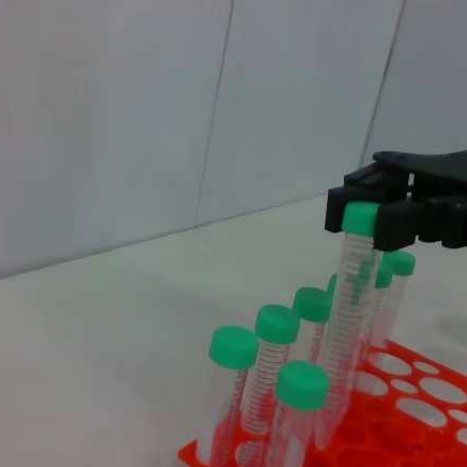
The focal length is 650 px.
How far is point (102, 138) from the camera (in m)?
0.58
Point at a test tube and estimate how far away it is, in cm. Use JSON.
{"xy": [302, 382], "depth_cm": 26.6}
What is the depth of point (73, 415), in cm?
40.6
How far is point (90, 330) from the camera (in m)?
0.50
